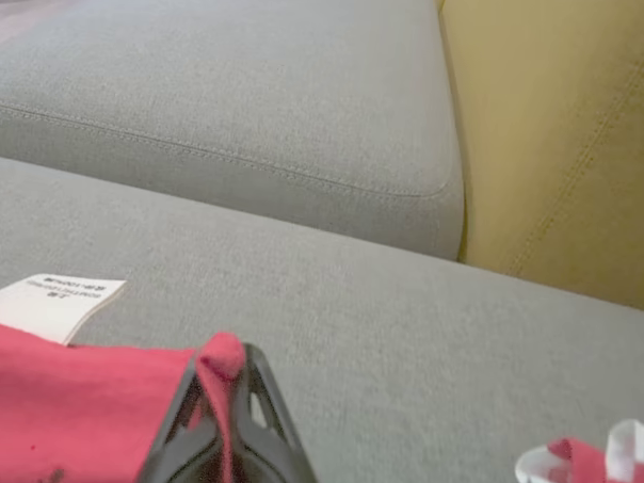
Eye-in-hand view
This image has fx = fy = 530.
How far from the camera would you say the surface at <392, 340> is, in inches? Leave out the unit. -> 10.6
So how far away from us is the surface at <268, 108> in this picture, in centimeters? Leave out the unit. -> 52.1
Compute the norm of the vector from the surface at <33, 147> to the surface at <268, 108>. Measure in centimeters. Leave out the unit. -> 23.3
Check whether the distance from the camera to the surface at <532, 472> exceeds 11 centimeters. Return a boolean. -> True
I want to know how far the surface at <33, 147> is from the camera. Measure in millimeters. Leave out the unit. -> 478
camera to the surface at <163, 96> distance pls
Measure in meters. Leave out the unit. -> 0.506
